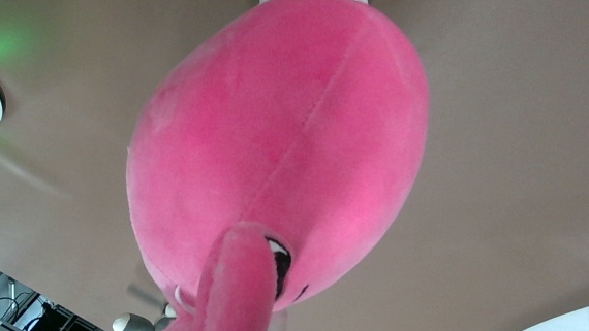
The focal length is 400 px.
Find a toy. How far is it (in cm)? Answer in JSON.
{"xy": [278, 146], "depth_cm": 14.3}
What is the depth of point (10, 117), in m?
0.689
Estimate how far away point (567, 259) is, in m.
0.544
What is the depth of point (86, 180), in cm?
73.7
